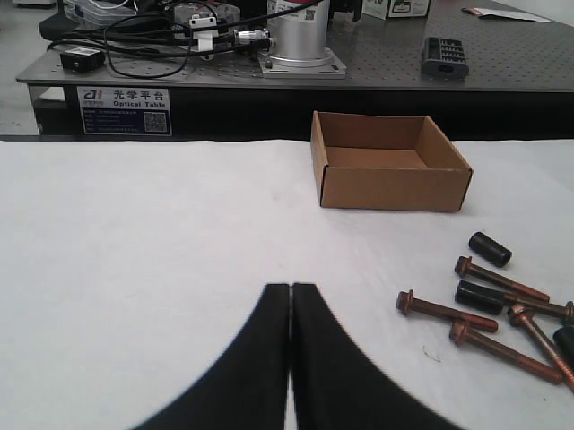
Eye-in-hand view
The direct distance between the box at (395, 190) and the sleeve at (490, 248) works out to 4.1 inches.
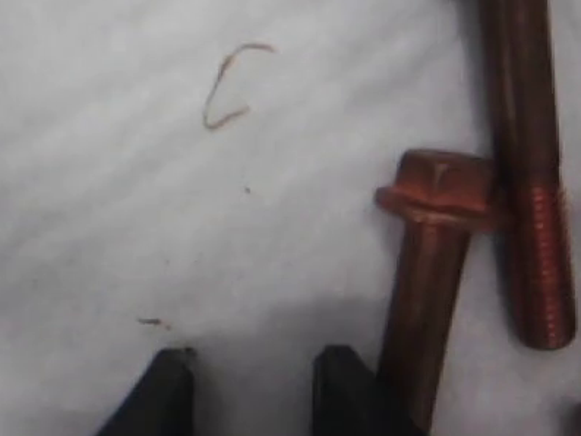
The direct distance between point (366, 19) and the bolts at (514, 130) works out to 1.1 inches.
